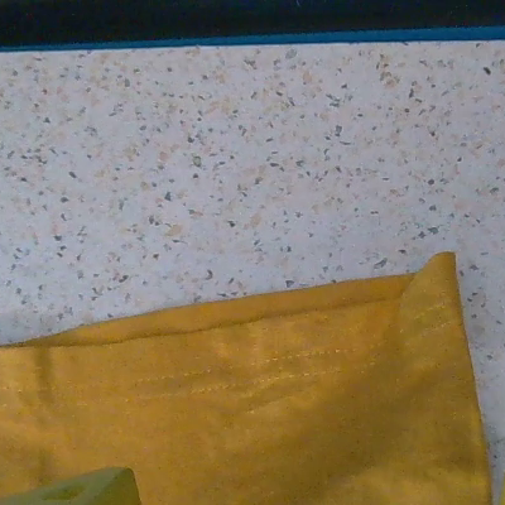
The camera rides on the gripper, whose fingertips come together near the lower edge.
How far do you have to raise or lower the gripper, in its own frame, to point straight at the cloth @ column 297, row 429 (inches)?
down 1.4 inches
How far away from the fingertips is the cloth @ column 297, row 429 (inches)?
2.7 inches
